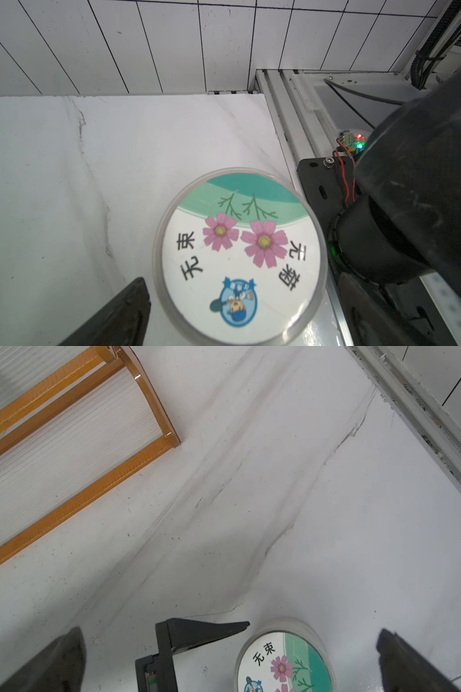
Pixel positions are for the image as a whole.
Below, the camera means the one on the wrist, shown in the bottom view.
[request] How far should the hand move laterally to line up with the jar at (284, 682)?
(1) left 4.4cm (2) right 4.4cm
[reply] (2) right 4.4cm
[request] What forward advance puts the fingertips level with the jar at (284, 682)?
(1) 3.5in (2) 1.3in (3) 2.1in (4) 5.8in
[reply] (1) 3.5in
